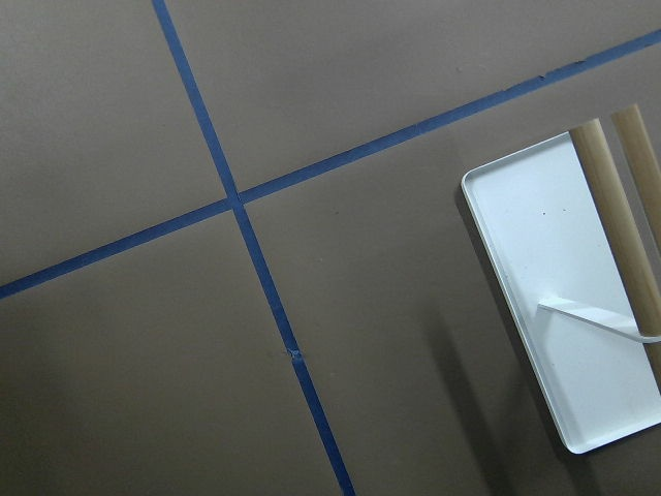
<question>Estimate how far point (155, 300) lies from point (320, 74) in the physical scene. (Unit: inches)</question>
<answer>~8.9 in</answer>
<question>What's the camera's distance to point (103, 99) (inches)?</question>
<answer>~15.4 in</answer>
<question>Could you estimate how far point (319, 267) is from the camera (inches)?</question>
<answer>~15.3 in</answer>
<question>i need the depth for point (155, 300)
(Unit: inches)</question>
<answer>~15.4 in</answer>
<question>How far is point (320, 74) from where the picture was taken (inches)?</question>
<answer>~15.3 in</answer>
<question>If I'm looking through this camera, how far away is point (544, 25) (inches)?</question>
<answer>~15.2 in</answer>
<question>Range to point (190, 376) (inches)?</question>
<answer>~15.4 in</answer>
